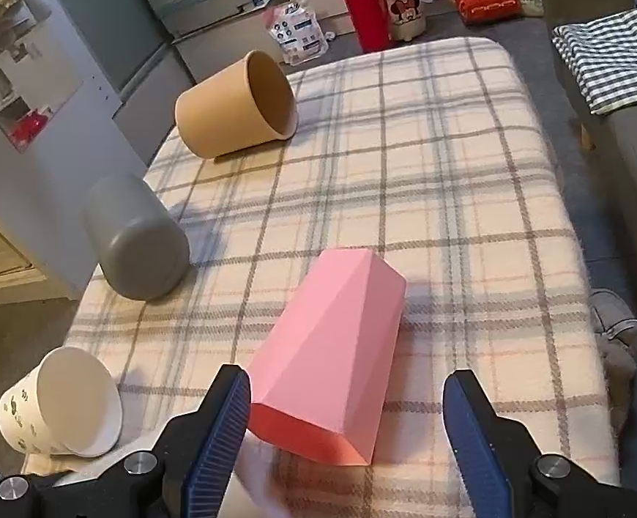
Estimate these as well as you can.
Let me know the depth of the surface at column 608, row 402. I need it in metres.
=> 0.178
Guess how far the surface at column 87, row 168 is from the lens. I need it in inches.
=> 54.1
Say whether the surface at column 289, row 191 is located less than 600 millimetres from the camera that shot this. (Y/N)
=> Y.
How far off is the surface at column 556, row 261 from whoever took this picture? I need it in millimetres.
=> 232
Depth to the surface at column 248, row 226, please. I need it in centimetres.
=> 35.2
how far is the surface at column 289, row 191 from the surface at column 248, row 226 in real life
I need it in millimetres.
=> 43
